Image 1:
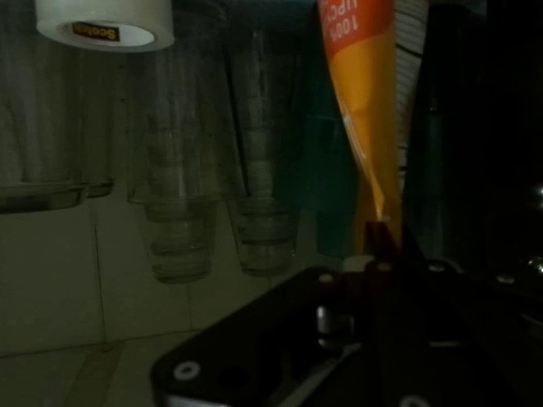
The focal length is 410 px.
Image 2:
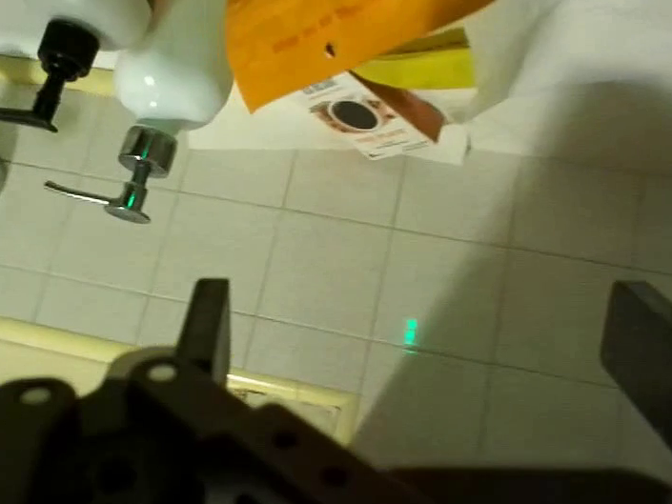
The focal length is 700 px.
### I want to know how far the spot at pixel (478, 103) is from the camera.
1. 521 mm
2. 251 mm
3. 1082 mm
1

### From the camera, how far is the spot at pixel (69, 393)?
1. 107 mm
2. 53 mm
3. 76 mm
1

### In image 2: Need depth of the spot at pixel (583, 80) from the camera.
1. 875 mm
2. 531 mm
2

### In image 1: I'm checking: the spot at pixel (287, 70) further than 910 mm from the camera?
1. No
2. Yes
1

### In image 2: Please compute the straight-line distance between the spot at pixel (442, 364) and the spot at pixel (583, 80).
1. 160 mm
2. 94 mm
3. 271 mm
3

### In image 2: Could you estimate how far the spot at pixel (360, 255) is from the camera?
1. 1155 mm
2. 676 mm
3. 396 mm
2

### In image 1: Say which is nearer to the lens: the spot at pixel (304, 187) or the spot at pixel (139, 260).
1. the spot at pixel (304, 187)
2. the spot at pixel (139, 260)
1

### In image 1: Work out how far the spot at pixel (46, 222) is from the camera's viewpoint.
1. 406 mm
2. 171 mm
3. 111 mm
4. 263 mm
1

